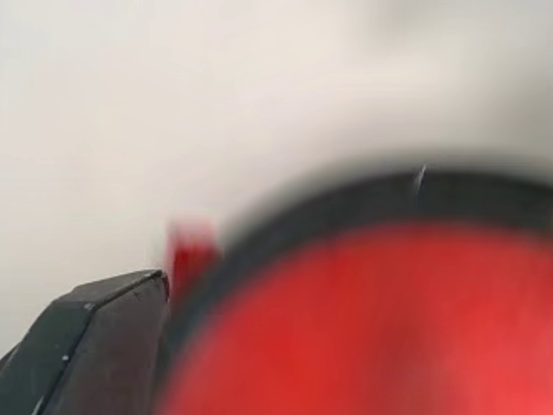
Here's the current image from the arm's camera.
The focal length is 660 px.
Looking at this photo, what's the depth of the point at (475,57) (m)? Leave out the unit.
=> 0.264
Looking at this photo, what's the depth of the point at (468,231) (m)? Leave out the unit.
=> 0.196
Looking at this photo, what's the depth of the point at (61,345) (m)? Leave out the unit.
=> 0.071
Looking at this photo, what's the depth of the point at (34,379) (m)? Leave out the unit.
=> 0.067
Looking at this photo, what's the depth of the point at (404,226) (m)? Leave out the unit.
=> 0.199
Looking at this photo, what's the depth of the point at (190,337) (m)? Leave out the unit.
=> 0.174
